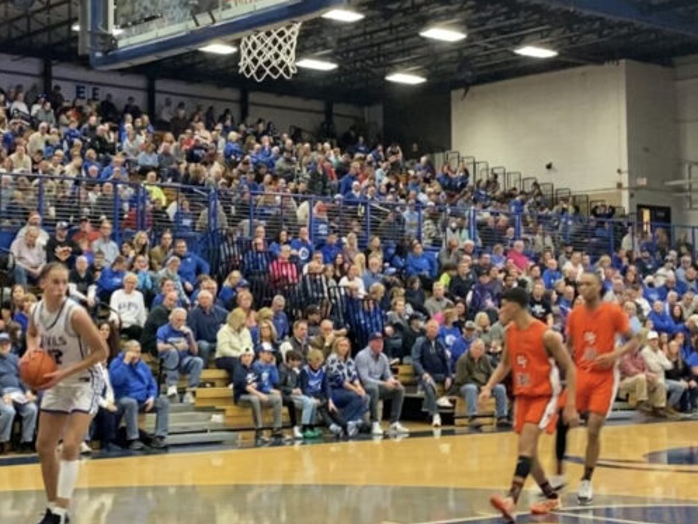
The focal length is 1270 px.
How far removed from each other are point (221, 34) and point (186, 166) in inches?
501

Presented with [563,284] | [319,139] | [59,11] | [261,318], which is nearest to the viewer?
[261,318]

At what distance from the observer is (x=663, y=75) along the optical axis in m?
35.3

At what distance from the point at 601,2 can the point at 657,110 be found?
7721 mm

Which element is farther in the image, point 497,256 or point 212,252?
point 497,256

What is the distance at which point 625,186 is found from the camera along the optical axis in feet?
110

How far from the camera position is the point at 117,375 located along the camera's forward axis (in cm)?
1459

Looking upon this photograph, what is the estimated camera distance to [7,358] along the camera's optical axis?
13.7 meters

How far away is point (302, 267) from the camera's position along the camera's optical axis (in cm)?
2001

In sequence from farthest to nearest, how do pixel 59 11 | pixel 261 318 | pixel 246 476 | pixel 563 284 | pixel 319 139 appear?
pixel 319 139, pixel 59 11, pixel 563 284, pixel 261 318, pixel 246 476

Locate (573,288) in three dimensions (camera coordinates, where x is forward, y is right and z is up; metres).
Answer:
(22.96, 4.00, -0.48)

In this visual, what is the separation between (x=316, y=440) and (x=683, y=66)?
22.8 metres

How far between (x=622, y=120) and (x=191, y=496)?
2613 centimetres

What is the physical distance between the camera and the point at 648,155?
113 ft

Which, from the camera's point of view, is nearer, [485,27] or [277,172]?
[277,172]

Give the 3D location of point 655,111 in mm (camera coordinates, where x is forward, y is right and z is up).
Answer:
(34904, 8243, 4047)

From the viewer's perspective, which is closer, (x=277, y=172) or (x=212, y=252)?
(x=212, y=252)

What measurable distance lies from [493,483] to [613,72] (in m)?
25.3

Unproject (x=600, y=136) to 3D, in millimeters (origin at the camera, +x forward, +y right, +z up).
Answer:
(34502, 6706, 3335)

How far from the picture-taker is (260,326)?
55.2ft

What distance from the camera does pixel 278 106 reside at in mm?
39376

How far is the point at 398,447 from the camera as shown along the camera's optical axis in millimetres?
14731

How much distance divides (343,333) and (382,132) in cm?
2349
